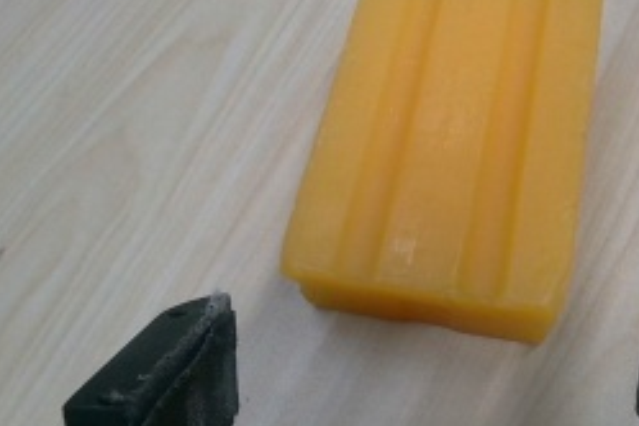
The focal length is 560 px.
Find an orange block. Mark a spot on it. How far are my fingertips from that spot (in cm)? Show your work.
Where the fingertips would meet: pixel (437, 329), depth ≈ 11.4 cm
Orange block: pixel (450, 150), depth ≈ 14.0 cm
Forward = object depth - fingertip depth = 14.0 - 11.4 = 2.6 cm
Right of the fingertips ≈ 0.5 cm
Down from the fingertips ≈ -4.3 cm
Total distance = sqrt(forward^2 + right^2 + down^2) = sqrt(2.6^2 + 0.5^2 + (-4.3)^2) = 5.0 cm
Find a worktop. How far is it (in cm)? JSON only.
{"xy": [39, 139], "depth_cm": 20.6}
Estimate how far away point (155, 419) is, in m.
0.067
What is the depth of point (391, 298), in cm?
13.8
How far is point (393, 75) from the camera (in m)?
0.149
